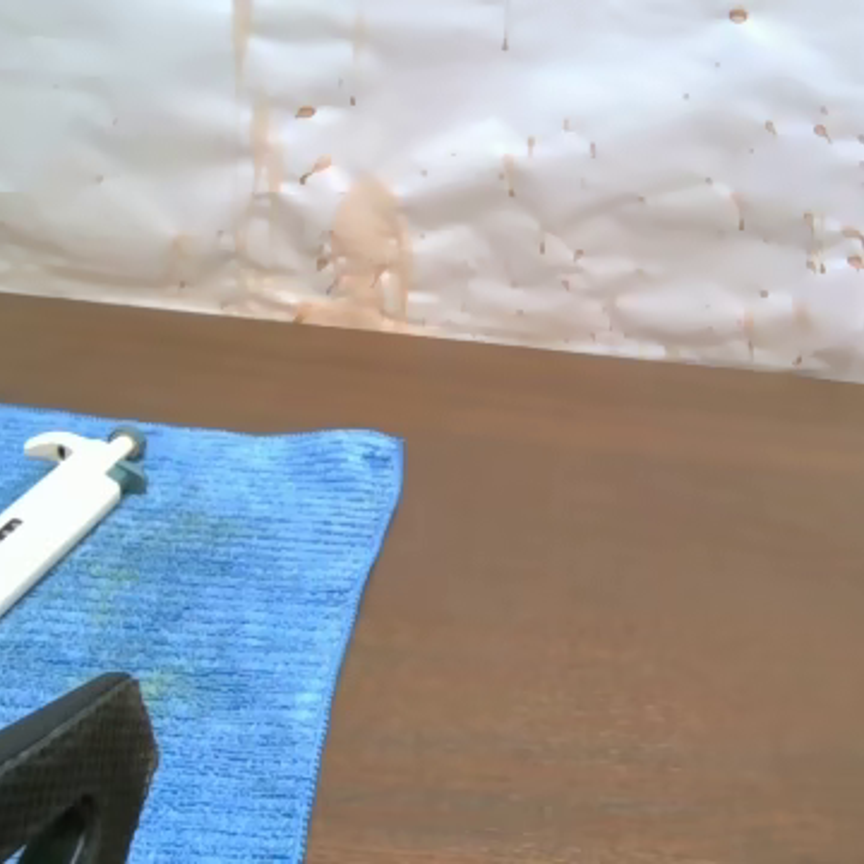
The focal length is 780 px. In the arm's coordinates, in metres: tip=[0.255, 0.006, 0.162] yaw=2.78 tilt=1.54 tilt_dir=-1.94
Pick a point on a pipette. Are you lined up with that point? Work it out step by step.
Pipette: at (8, 541)
Where the gripper would land if it went straight down: below the image
Offset right in the image ≈ -0.209 m
Offset up in the image ≈ 0.184 m
Image right, in the arm's axes = (cos(yaw), sin(yaw)) = (cos(2.78), sin(2.78)) = (-0.935, 0.354)
Image up, in the arm's axes = (-sin(yaw), cos(yaw)) = (-0.354, -0.935)
Move = offset right × image right + offset up × image up = -0.209 × (-0.935, 0.354) + 0.184 × (-0.354, -0.935) = (0.130, -0.246) m
New position = tip + move = (0.255, 0.006) + (0.130, -0.246) = (0.385, -0.240) m
Distance to move = √(0.130² + (-0.246)²) = 0.278 m
Lined up (within 0.02 m)? 0.278 ≥ 0.02, so no
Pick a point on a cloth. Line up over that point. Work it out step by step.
Cloth: at (236, 577)
Where the gripper would land if it went straight down: below the image
Offset right in the image ≈ -0.119 m
Offset up in the image ≈ 0.203 m
Image right, in the arm's axes = (cos(yaw), sin(yaw)) = (cos(2.78), sin(2.78)) = (-0.935, 0.354)
Image up, in the arm's axes = (-sin(yaw), cos(yaw)) = (-0.354, -0.935)
Move = offset right × image right + offset up × image up = -0.119 × (-0.935, 0.354) + 0.203 × (-0.354, -0.935) = (0.039, -0.232) m
New position = tip + move = (0.255, 0.006) + (0.039, -0.232) = (0.294, -0.226) m
Distance to move = √(0.039² + (-0.232)²) = 0.235 m
Lined up already (within 0.02 m)? 0.235 ≥ 0.02, so no
